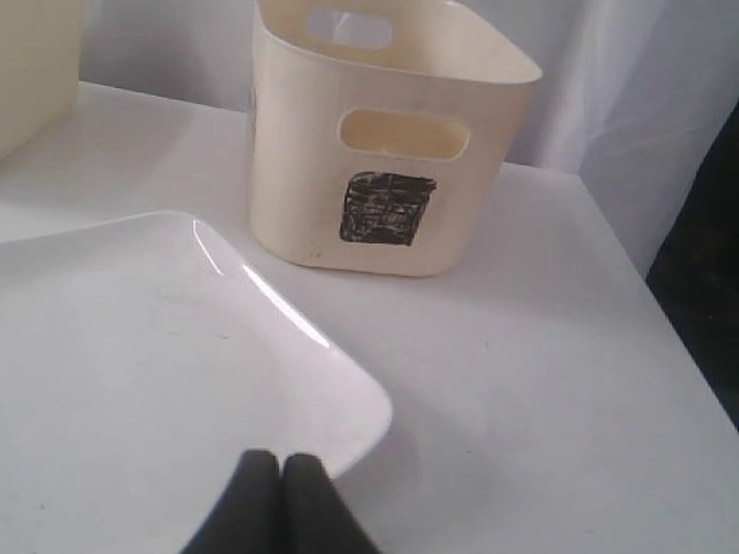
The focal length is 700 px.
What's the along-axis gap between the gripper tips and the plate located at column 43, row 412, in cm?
21.2
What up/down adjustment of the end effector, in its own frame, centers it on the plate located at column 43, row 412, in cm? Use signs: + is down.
9.9
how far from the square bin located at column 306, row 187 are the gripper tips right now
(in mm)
344
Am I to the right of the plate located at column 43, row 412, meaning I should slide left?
Yes.
